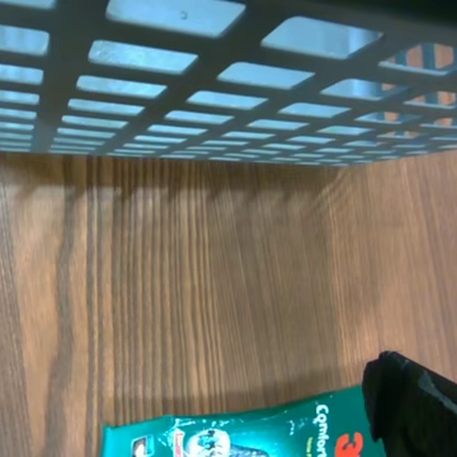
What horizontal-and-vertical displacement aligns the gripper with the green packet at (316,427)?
Right 12.0 centimeters, then down 22.9 centimeters.
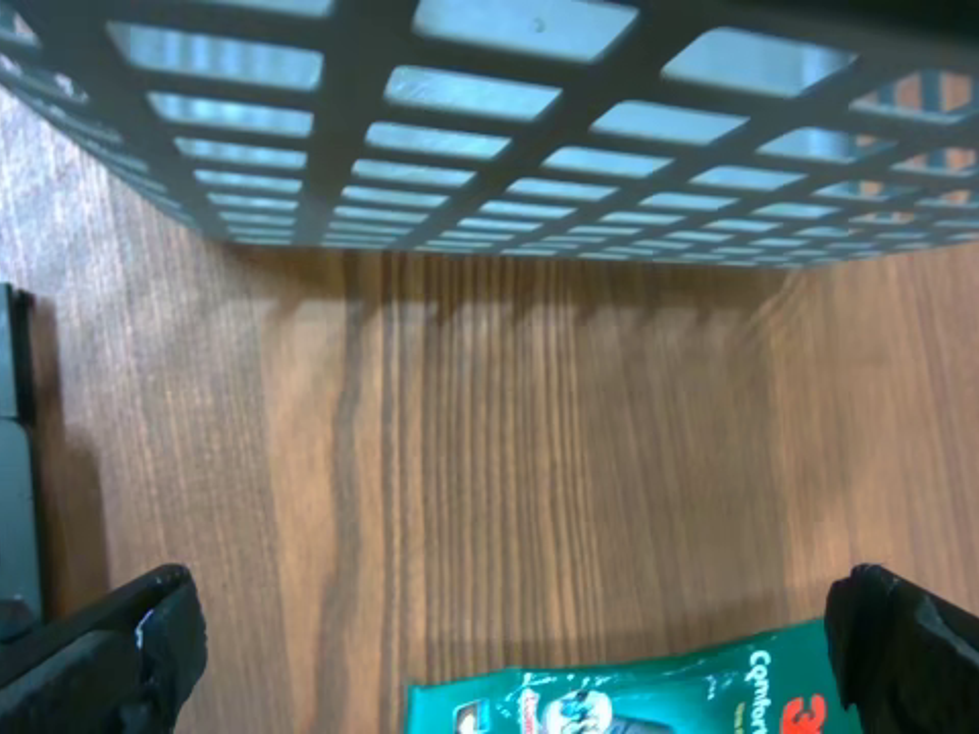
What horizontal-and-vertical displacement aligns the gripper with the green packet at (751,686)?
Right 12.0 centimeters, then down 22.9 centimeters.
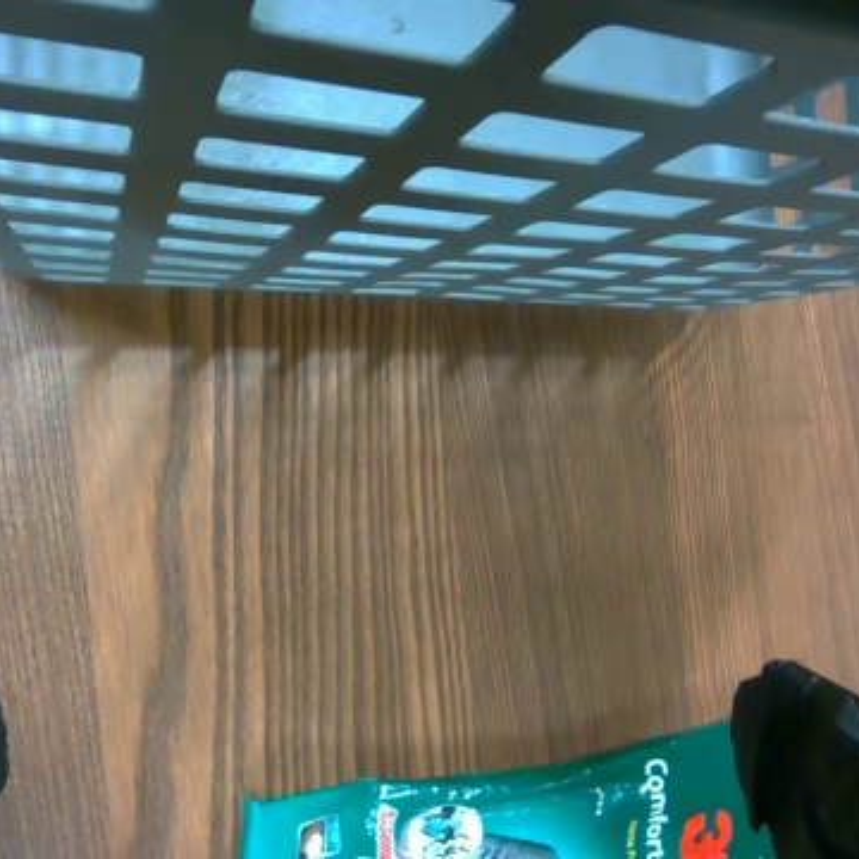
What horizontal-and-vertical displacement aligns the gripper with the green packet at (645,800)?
Right 12.0 centimeters, then down 22.8 centimeters.
